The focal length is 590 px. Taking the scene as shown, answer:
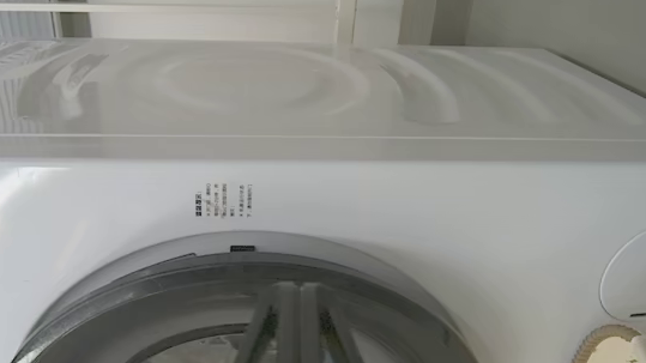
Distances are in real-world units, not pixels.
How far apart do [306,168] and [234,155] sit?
0.180 feet

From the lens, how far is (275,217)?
46.0cm

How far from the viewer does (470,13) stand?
3.717ft

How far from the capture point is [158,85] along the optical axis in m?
0.579

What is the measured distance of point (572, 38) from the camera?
81.9cm

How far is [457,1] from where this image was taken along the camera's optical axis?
1.110 metres

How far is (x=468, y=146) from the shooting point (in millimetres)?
485

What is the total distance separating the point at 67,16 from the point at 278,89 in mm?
702

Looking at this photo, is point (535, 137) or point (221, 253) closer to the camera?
point (221, 253)

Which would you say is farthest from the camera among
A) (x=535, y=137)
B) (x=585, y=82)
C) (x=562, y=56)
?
(x=562, y=56)

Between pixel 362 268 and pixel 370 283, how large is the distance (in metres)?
0.014

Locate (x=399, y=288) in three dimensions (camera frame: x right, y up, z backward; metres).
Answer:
(0.058, -0.082, -0.457)

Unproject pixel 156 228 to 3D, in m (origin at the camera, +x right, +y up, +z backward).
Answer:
(-0.130, -0.037, -0.452)

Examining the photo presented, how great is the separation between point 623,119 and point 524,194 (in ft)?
0.508

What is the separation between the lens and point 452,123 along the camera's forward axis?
0.526 meters

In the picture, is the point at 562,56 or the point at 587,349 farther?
the point at 562,56

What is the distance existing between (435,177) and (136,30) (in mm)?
845

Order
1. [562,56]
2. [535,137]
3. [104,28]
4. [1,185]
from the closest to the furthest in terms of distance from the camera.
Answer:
[1,185] → [535,137] → [562,56] → [104,28]

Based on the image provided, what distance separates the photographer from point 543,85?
0.639 meters

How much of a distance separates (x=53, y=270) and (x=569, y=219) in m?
0.418

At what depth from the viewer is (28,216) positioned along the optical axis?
0.432m

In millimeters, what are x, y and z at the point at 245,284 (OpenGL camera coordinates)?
(-58, -77, -435)

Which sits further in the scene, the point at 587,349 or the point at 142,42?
the point at 142,42
